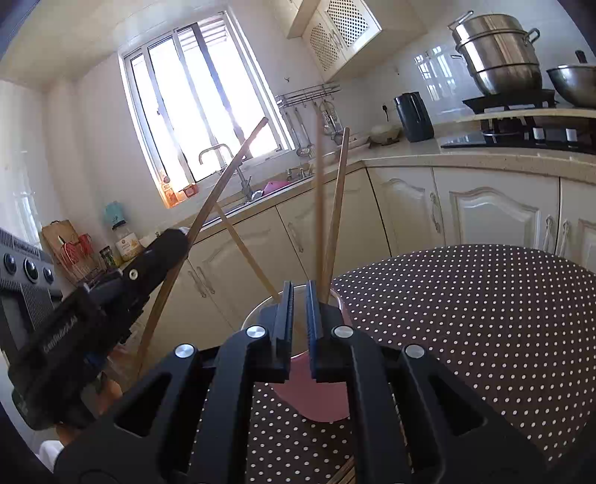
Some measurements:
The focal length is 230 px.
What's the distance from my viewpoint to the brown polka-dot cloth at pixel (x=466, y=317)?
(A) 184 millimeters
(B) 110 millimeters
(A) 184 millimeters

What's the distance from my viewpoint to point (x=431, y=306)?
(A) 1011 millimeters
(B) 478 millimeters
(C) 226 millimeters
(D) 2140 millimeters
(C) 226 millimeters

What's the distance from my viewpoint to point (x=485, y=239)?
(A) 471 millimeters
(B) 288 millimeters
(A) 471 millimeters

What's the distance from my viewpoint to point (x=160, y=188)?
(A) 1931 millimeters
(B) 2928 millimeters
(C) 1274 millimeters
(C) 1274 millimeters

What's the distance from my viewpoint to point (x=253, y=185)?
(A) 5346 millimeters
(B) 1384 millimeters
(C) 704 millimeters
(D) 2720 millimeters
(B) 1384 millimeters

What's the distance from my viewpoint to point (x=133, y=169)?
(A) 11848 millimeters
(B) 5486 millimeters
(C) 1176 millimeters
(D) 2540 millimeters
(C) 1176 millimeters

